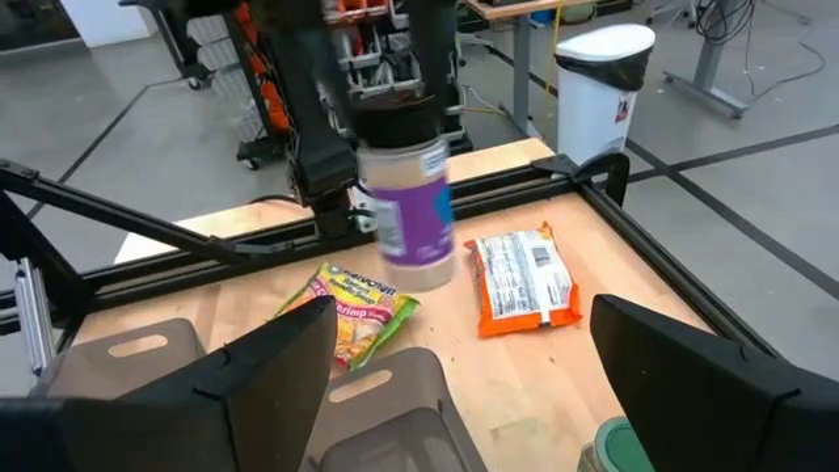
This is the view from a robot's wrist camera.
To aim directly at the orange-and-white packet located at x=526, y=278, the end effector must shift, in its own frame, down.
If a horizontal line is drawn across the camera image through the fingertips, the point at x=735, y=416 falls below it.
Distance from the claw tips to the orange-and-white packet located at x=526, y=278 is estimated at 39.0 cm.
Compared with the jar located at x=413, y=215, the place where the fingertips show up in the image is lower.
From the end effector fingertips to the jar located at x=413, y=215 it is 13.1 cm.
